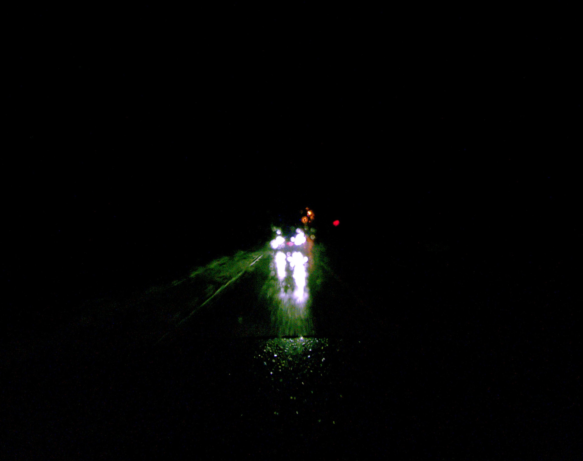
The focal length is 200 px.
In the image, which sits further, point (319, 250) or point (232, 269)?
point (319, 250)

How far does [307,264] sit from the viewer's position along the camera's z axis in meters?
9.97

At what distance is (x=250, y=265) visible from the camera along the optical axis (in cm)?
946

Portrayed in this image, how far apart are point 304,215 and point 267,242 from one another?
48795 mm

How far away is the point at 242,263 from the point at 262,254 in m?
3.93

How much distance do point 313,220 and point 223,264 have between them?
199ft

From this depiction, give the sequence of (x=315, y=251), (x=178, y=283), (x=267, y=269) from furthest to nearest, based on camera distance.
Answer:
(x=315, y=251)
(x=267, y=269)
(x=178, y=283)

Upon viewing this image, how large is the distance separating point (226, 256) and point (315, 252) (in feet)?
21.1

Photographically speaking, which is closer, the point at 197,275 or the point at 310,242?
the point at 197,275

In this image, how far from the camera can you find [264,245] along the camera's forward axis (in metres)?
21.5

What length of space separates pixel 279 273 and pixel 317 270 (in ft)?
5.11

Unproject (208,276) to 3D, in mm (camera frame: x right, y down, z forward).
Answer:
(-2909, 1511, 7041)

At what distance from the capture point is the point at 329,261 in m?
10.8

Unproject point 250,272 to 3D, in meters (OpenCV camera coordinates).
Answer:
(-1.73, 1.61, 8.40)

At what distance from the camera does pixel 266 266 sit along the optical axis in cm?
969

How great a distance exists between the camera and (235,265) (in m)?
9.37

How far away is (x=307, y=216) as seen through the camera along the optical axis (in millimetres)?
72310

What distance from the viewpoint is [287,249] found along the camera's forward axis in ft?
56.1

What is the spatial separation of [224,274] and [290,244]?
374 inches

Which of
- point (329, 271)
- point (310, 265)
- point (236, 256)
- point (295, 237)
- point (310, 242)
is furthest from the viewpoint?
point (310, 242)

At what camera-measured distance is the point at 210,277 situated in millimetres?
6953

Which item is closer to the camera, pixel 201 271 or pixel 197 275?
pixel 197 275

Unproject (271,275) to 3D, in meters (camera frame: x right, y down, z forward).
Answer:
(-0.78, 1.60, 7.63)
